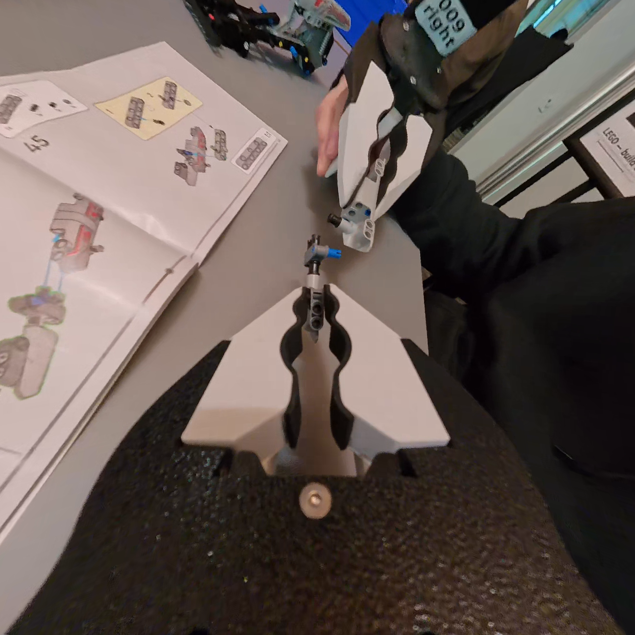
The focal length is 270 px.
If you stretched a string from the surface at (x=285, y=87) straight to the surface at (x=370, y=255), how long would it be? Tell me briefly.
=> Taking depth into account, the surface at (x=285, y=87) and the surface at (x=370, y=255) are 0.244 m apart.
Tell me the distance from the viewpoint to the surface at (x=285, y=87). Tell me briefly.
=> Measured from the camera, the surface at (x=285, y=87) is 0.328 m away.
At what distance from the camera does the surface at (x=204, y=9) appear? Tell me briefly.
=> The surface at (x=204, y=9) sits 0.264 m from the camera.
